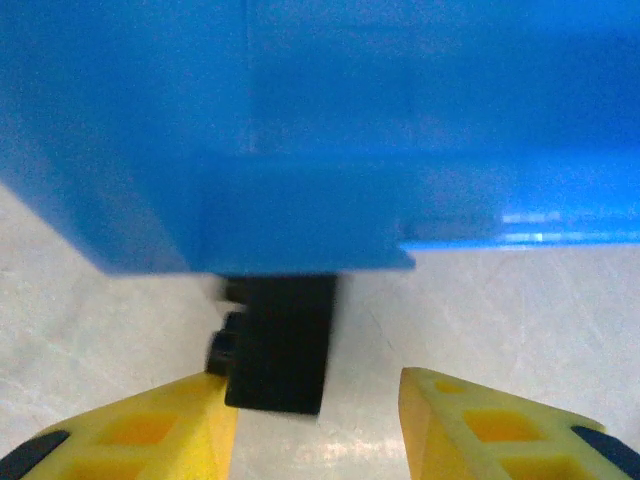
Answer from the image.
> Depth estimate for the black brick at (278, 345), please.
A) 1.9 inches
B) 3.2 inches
B)
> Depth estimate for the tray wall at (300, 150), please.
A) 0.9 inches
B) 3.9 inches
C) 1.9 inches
B)
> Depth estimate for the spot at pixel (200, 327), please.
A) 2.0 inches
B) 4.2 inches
B)
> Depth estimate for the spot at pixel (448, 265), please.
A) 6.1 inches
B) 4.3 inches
B)
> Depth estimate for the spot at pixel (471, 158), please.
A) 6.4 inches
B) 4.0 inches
B)
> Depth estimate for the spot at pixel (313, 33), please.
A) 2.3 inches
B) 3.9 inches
B)
